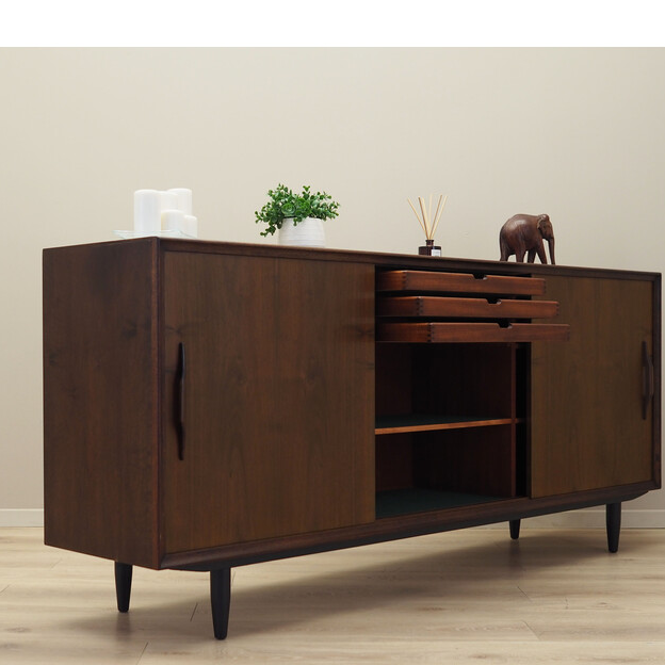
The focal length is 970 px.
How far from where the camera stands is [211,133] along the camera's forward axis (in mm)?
3518

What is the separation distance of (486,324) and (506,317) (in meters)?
0.07

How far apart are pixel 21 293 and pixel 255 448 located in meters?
1.77

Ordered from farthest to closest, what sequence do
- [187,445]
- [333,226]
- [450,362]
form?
[333,226], [450,362], [187,445]

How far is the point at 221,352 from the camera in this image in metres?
2.03

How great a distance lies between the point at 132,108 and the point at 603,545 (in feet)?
7.34

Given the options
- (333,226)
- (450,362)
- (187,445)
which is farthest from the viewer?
(333,226)

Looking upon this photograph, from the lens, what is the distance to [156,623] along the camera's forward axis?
227cm

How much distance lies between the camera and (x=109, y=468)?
203 centimetres

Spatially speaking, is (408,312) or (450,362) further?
(450,362)

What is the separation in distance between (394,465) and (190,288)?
4.02ft

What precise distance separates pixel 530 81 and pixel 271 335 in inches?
74.1

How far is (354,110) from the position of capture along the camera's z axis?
11.5ft

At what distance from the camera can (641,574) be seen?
108 inches

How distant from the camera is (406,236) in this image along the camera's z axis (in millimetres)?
3517

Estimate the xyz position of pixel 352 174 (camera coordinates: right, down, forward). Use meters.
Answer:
(0.07, -0.57, 3.51)

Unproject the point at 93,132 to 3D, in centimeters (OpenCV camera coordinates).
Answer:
(-86, -71, 353)

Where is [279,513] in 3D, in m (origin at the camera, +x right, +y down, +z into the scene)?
(-0.12, 0.40, 2.13)

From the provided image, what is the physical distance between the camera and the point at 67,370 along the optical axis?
2.13m

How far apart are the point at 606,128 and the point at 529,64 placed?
14.4 inches

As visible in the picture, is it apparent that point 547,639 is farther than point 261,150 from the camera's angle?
No

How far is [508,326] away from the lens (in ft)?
8.38
